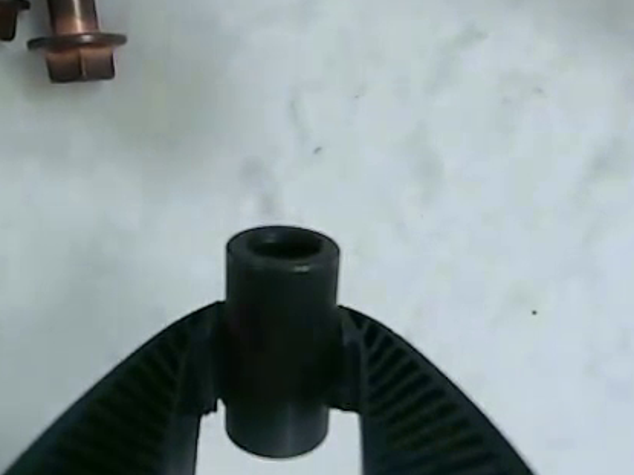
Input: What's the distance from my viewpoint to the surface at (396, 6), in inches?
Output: 6.2 in
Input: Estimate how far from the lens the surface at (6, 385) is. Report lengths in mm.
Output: 178 mm
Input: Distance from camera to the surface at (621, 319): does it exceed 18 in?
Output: nope
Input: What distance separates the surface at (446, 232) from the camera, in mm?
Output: 174 mm
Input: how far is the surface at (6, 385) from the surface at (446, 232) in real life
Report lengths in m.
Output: 0.120 m
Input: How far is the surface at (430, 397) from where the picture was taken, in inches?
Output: 4.1 in
